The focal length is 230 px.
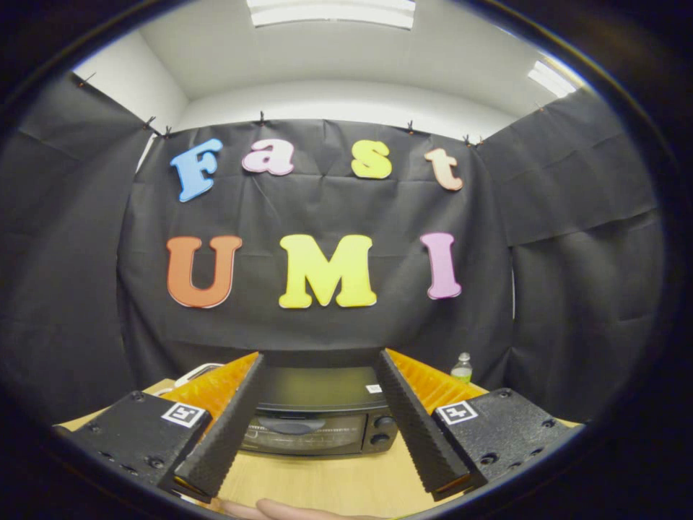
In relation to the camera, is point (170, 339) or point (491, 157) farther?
point (491, 157)

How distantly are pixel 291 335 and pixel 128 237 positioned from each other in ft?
2.803

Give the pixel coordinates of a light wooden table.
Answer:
(323, 480)

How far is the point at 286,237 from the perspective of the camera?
86.4 centimetres

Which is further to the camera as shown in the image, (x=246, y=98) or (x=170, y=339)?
(x=246, y=98)

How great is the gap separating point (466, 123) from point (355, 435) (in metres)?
1.977

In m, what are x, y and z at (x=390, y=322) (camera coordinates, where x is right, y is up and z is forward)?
(0.163, -0.260, 0.813)

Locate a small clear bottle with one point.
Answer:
[462,368]

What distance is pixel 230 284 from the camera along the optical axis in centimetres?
77.0

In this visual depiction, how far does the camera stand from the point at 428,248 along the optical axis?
0.895 m

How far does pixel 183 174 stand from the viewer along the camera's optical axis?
0.825 m

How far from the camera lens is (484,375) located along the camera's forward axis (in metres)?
0.795

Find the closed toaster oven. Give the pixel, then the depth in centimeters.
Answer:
(316,415), 31.3 centimeters

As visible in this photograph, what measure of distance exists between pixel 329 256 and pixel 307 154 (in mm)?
575

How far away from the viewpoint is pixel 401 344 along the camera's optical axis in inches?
31.57

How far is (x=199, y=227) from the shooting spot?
0.804m

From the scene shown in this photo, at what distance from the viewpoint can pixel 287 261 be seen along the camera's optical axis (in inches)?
33.10

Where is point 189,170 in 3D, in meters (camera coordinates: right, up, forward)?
(-0.731, 0.502, 0.836)

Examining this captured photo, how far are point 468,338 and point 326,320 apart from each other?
61.7cm

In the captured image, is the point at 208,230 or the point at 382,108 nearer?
the point at 208,230
